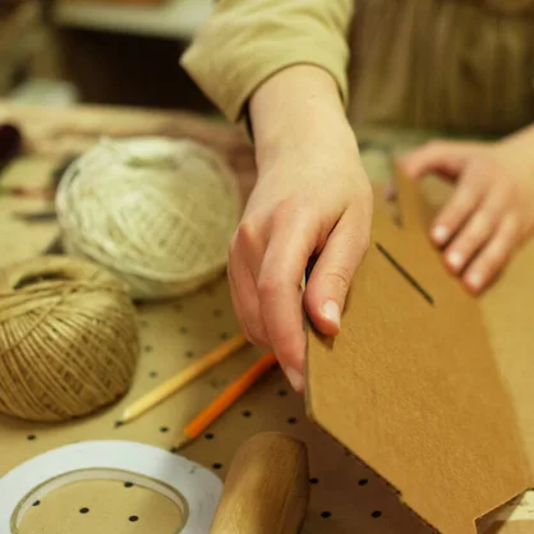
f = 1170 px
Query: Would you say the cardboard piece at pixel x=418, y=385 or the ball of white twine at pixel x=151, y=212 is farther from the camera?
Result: The ball of white twine.
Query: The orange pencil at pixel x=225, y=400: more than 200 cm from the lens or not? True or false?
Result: False.
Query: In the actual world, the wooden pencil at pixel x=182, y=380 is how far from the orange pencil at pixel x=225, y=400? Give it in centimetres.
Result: About 3.5 cm.
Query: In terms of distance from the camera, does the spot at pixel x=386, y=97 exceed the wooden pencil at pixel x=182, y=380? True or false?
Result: True.
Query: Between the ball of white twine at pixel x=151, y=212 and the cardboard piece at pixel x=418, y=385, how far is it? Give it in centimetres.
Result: About 25.3 cm.
